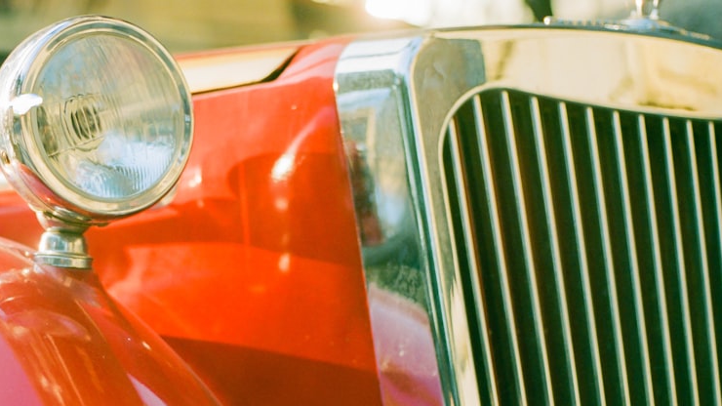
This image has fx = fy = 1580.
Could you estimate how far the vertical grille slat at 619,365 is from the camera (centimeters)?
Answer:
159.5 cm
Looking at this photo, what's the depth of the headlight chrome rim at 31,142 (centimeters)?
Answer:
139.9 cm
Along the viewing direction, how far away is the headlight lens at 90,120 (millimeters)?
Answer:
1414 mm
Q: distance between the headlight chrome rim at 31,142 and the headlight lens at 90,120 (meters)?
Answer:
0.057 m
